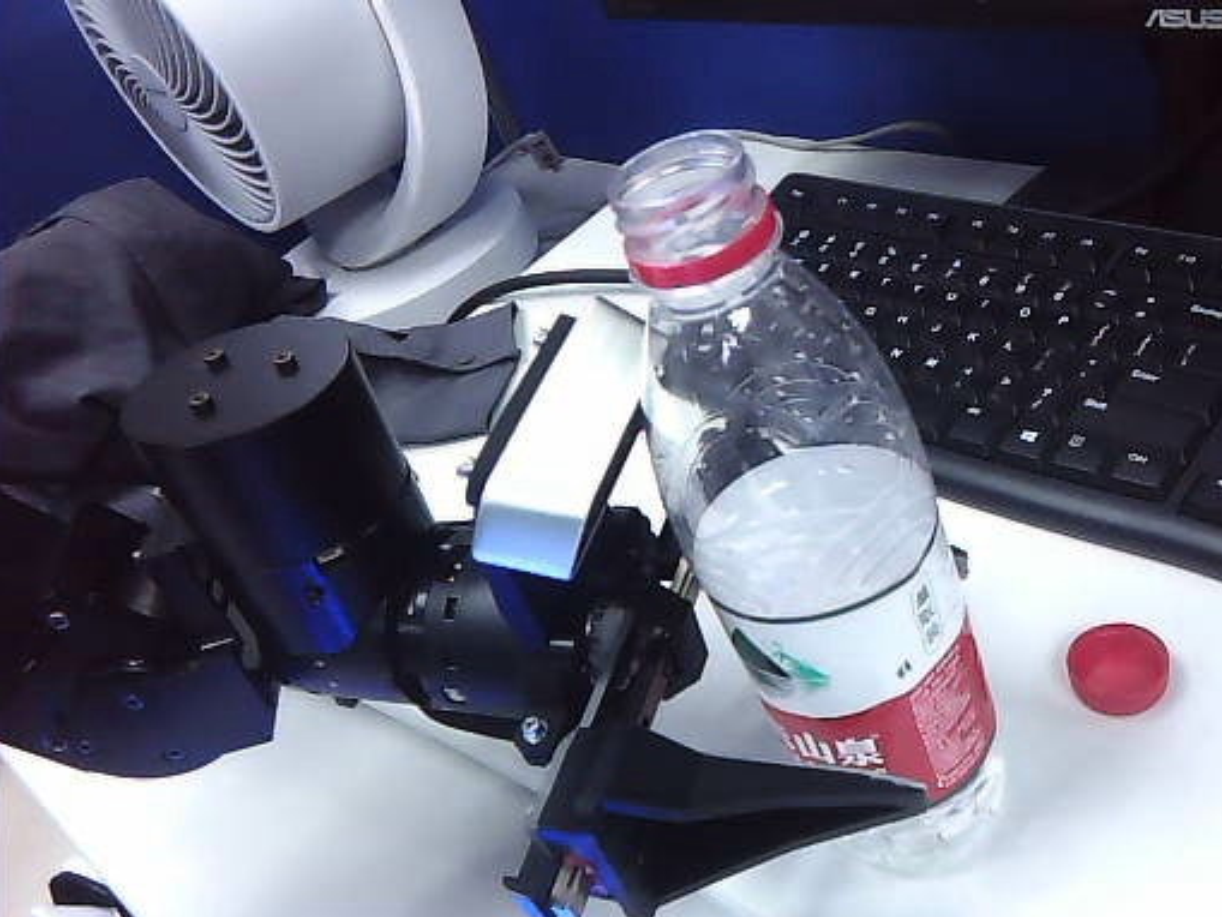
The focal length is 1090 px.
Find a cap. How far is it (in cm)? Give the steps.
Location: (1119, 670)
Endpoints: (1067, 669), (1170, 669)
Size in the image = 1170 − 1067 = 103 px
Actual size ≈ 3.3 cm
Depth = focal length × actual size ÷ size in the image = 1090 × 3.3 ÷ 103 = 34.9 cm
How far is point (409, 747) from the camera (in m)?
0.486
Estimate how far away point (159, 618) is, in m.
0.304
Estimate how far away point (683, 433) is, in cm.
23.2
